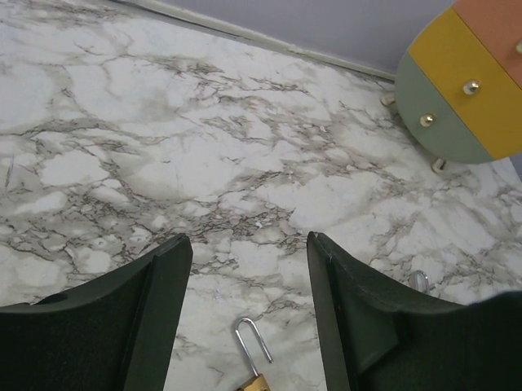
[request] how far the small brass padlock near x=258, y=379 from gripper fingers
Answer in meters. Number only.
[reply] 0.207
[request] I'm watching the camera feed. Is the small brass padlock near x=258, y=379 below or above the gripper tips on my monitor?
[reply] below
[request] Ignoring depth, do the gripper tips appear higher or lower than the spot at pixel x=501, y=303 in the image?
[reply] higher
